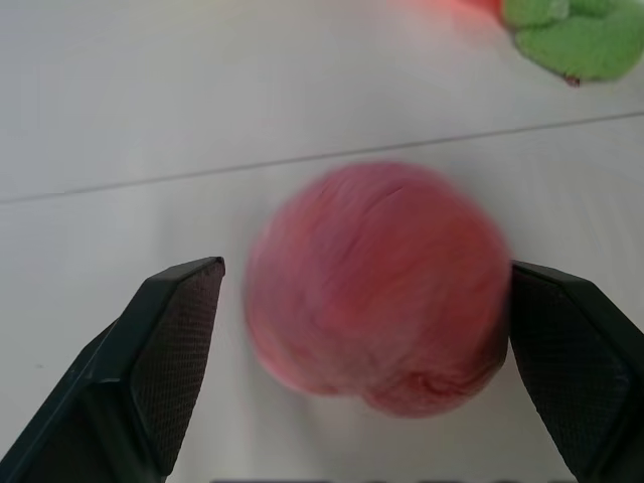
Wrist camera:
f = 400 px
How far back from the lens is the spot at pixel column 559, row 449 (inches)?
Around 2.9 inches.
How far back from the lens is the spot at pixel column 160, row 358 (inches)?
Around 2.6 inches.
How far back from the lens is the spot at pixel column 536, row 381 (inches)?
Around 3.1 inches.
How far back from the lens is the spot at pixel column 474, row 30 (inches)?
Around 8.1 inches.
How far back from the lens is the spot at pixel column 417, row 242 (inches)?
Around 3.1 inches.
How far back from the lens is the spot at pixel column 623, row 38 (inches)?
Around 7.1 inches.
